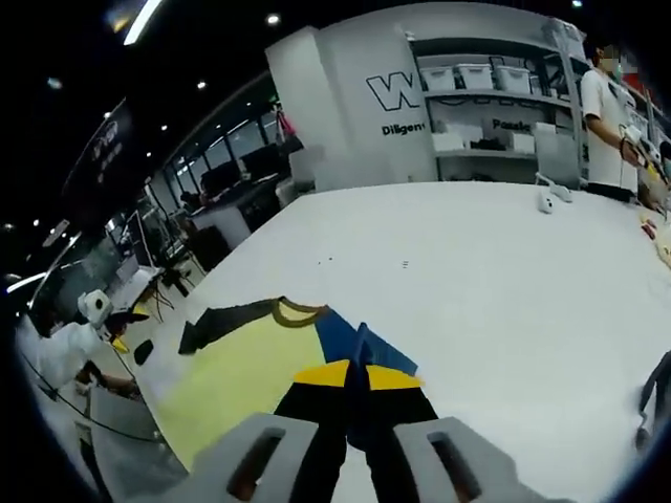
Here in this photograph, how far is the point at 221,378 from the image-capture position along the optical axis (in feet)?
1.027

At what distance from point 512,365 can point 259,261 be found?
642mm

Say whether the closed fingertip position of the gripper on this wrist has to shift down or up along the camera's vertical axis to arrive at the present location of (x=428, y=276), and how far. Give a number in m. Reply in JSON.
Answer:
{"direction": "up", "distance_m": 0.030}

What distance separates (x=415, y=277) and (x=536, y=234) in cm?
34.7

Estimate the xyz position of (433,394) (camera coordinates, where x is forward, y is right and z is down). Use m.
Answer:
(0.230, 0.108, 0.168)

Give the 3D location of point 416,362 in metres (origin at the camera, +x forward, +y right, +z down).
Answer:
(0.276, 0.095, 0.139)

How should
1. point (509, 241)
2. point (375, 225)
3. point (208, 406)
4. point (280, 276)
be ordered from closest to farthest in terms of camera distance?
point (208, 406)
point (509, 241)
point (280, 276)
point (375, 225)

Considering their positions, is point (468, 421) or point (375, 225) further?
point (375, 225)

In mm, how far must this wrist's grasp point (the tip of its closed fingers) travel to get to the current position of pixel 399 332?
213

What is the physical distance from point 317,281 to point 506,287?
381mm

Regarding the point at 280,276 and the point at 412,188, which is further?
the point at 412,188

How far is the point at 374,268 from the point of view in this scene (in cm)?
45.8

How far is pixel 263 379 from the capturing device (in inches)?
11.71

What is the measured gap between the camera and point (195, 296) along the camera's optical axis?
0.561 meters

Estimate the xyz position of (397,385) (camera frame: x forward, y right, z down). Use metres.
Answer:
(0.079, 0.020, 0.050)

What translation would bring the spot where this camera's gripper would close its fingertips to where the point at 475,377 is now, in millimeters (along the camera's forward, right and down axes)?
(100, 155, 97)

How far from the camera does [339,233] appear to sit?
0.617 metres

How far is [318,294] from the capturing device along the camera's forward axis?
436 millimetres

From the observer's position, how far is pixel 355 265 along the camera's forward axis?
0.481m

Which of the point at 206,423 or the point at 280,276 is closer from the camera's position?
the point at 206,423

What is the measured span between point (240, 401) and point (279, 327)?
0.525 feet

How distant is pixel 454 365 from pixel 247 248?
69.3 cm

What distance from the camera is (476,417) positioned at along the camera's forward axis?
0.185 meters

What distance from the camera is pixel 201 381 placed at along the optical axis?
31.0cm

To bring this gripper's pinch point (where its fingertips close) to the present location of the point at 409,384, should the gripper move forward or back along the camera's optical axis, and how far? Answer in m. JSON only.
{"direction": "back", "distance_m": 0.048}

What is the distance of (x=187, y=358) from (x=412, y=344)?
46.8 centimetres

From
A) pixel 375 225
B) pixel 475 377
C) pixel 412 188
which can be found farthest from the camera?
pixel 412 188
